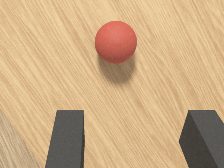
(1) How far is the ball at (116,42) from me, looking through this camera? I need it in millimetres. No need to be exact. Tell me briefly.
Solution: The depth of the ball at (116,42) is 207 mm.
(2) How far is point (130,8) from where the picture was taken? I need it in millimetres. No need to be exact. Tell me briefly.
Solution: Measured from the camera, point (130,8) is 245 mm away.
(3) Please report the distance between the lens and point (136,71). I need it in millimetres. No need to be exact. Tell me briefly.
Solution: Point (136,71) is at a depth of 258 mm.
